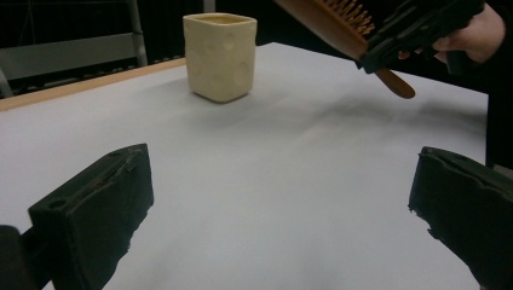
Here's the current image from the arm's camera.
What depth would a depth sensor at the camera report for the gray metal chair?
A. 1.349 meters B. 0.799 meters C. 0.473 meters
A.
